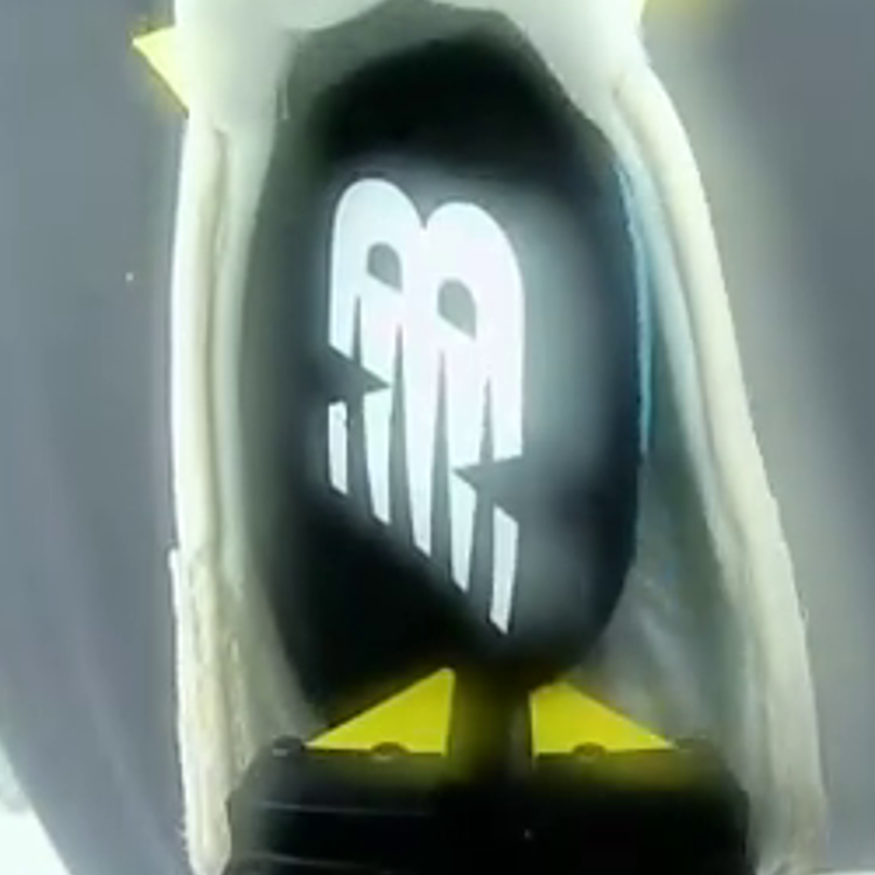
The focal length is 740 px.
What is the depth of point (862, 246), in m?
0.167
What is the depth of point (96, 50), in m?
0.171
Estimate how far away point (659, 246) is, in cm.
10.5
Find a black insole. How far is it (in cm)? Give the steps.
Location: (442, 418)
Opposite edges: (246, 367), (642, 367)
Size in pixels = 642 - 246 = 396 px
Physical size ≈ 6.0 cm
Distance = focal length * physical size / size in pixels = 740 * 6.0 / 396 = 11.2 cm
